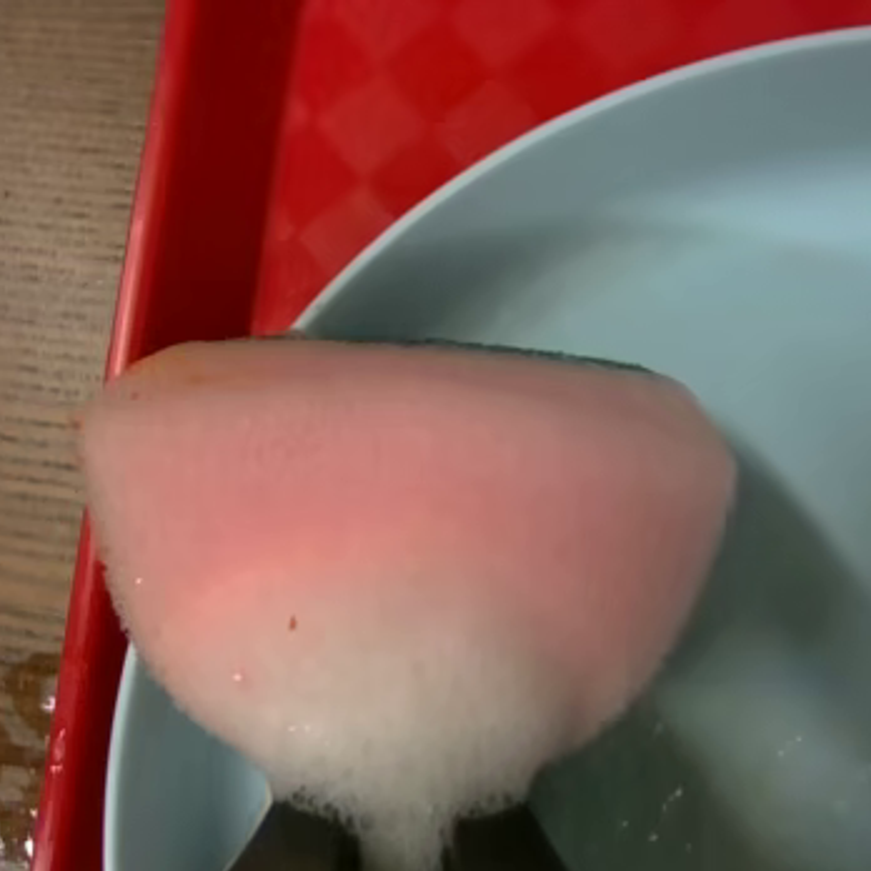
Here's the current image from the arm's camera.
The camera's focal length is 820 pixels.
If the camera pans steadily, which direction, left or right, makes the top plate at pixel [864, 224] drop out of view soonest?
(a) left
(b) right
(a)
Which image half, left or right, should the arm drop a lid in so it shares a side with the part of the top plate at pixel [864, 224]?
(a) right
(b) left
(a)
